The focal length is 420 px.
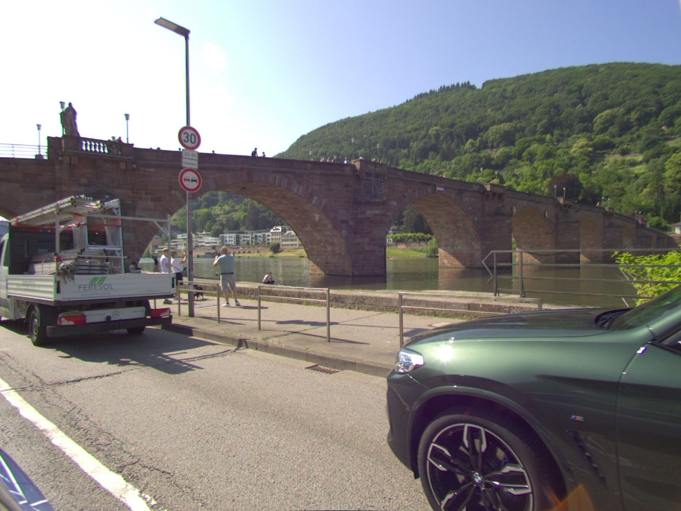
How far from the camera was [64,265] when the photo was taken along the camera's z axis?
24.5 feet

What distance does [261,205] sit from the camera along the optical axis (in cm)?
4864

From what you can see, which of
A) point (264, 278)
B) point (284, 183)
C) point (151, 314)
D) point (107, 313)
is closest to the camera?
point (107, 313)

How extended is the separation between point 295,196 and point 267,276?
18306 mm

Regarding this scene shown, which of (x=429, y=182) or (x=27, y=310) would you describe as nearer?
(x=27, y=310)

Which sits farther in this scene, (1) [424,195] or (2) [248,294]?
(1) [424,195]

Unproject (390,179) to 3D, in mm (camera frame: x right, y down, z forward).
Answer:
(6140, -9011, 51657)

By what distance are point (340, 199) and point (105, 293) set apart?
3976 cm

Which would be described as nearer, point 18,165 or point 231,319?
point 231,319

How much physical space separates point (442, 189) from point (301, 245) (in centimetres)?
2136

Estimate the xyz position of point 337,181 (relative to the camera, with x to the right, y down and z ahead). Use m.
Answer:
(-0.35, -7.79, 45.88)

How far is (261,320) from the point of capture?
9777 mm

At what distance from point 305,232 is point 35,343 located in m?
42.4

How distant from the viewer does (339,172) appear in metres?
46.1

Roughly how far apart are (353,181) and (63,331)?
41194 mm

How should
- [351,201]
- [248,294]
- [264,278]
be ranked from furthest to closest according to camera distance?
[351,201] > [264,278] > [248,294]

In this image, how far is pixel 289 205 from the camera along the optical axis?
45795mm

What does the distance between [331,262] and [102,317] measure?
4262 centimetres

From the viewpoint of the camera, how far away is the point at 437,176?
57.7 meters

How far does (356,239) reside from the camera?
47320mm

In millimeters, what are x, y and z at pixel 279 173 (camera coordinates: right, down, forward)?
(-5866, -7690, 40885)

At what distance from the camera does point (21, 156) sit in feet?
93.1

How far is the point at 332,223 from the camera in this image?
4543cm
